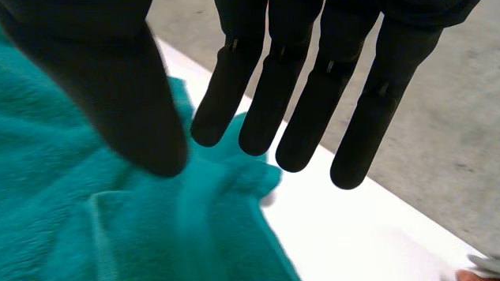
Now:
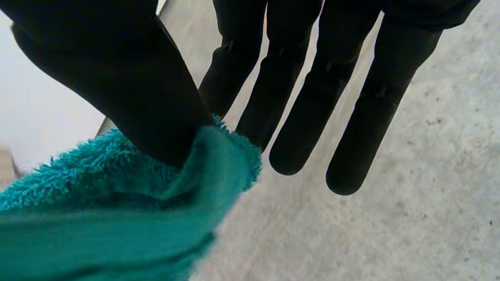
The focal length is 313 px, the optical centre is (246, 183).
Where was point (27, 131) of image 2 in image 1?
out of view
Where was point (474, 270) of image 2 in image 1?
out of view
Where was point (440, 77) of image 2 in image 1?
out of view
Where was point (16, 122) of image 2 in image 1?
out of view
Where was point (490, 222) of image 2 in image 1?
out of view
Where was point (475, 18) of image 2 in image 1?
out of view
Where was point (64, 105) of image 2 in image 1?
out of view
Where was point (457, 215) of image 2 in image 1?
out of view
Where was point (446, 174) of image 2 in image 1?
out of view
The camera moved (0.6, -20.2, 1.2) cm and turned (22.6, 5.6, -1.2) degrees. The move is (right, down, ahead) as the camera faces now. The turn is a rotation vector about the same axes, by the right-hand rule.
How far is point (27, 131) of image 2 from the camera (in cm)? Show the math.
Match in image 1: out of view, so can't triangulate
Depth by eye ~ 71.0 cm
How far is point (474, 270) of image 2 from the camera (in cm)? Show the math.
Match in image 1: out of view, so can't triangulate
Depth by eye ~ 53.2 cm
